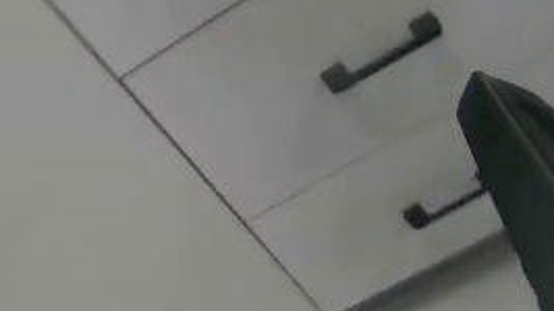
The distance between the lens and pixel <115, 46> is 503 mm.
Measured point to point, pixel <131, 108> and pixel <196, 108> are 55 mm apart.
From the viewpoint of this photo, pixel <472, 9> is 589 mm away.
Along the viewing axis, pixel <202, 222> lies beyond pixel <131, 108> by 105 mm.
